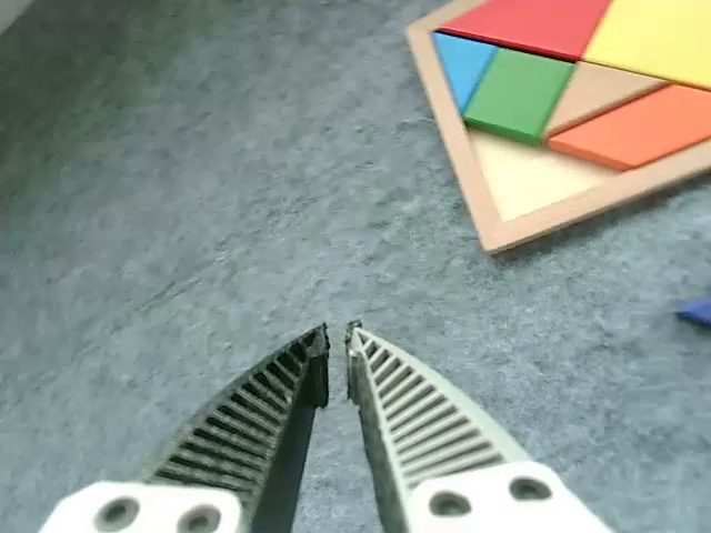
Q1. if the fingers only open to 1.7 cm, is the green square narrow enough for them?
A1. No.

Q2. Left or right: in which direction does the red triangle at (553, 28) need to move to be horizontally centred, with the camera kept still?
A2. Left.

